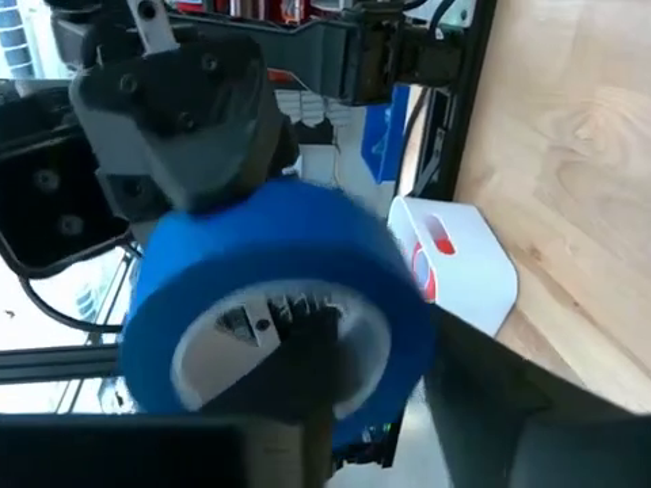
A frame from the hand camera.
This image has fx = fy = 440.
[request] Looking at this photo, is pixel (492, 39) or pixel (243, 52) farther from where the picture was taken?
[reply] Pixel (492, 39)
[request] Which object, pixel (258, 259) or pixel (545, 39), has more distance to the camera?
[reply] Pixel (545, 39)
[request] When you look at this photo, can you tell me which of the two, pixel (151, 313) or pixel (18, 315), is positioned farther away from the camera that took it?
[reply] Pixel (18, 315)
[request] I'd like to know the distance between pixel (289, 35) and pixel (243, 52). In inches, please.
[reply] 11.8 in
